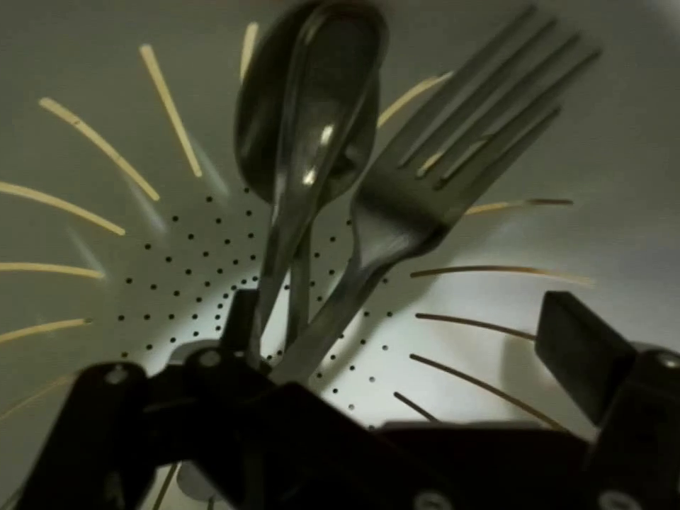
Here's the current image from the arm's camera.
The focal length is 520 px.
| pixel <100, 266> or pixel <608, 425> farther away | pixel <100, 266> |
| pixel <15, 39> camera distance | 19.4cm |
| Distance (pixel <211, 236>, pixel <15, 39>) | 10.8cm |
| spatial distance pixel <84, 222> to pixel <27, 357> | 6.4cm |
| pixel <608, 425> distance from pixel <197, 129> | 18.6cm |
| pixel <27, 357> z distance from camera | 21.4cm |
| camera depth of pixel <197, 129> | 22.0cm |
